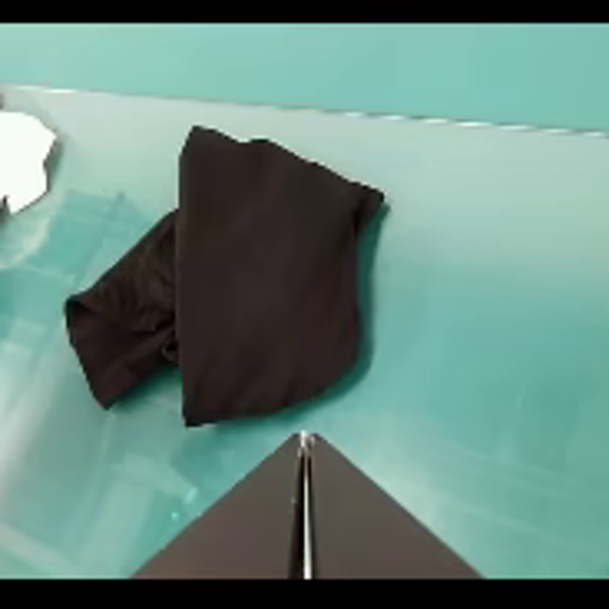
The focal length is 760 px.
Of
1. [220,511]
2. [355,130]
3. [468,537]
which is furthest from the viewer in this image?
[355,130]

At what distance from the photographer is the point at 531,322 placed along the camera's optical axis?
20.65 inches

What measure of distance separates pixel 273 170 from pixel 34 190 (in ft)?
0.991

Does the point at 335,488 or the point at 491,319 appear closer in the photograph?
the point at 335,488

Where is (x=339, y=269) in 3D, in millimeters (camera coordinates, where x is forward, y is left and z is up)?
(579, -26, 26)

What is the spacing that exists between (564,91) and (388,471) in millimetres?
323

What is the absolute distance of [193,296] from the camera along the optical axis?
22.61 inches

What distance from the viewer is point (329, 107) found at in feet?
2.246

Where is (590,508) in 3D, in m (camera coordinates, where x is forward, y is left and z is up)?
(0.456, -0.170, -0.121)

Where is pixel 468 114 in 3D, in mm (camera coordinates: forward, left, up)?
(625, -131, 152)

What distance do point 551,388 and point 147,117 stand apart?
0.483 m

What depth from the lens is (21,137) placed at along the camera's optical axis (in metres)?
0.838

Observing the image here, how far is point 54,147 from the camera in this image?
80.3 cm

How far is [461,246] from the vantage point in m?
0.571

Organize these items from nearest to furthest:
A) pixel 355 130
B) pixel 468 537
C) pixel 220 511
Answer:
pixel 220 511 → pixel 468 537 → pixel 355 130

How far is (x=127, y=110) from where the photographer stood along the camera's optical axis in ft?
2.573

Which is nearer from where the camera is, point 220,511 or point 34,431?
point 220,511

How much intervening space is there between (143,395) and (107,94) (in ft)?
1.200

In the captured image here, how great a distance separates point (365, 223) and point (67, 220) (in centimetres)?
31.5

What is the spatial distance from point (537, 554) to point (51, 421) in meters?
0.401

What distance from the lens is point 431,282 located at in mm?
566

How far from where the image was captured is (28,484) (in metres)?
0.612
